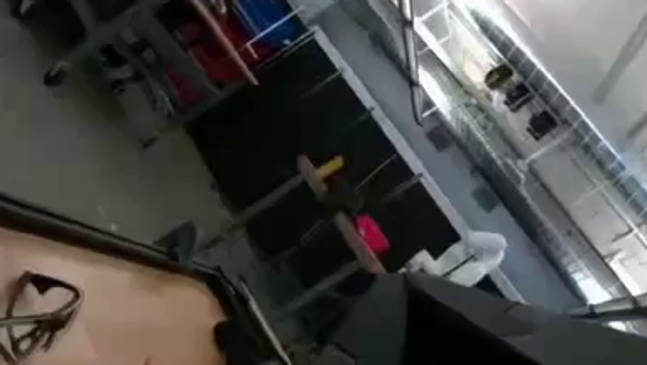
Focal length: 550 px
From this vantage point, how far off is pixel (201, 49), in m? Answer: Approximately 4.303 m.
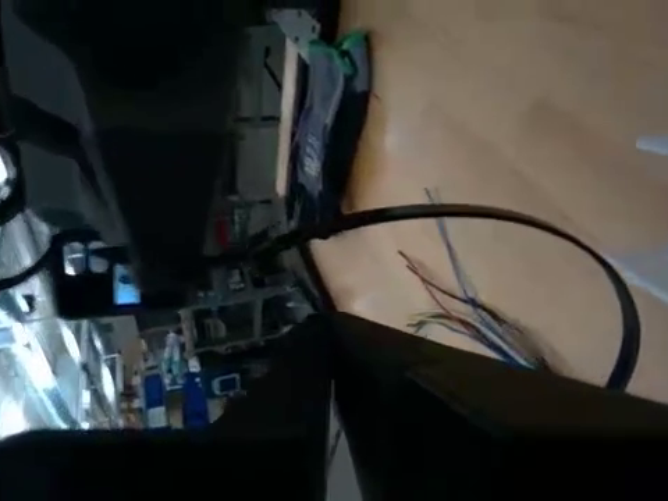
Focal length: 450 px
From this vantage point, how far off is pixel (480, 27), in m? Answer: Approximately 0.304 m.
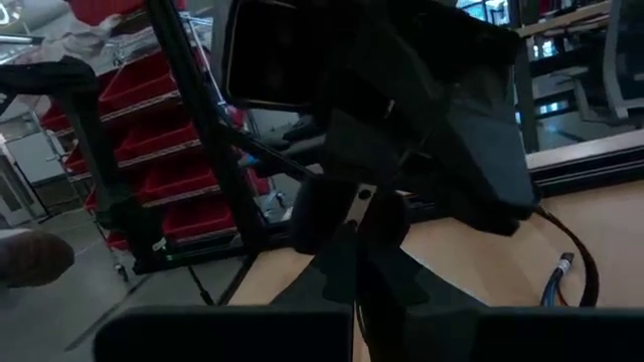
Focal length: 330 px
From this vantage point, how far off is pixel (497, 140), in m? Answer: Approximately 0.092 m.
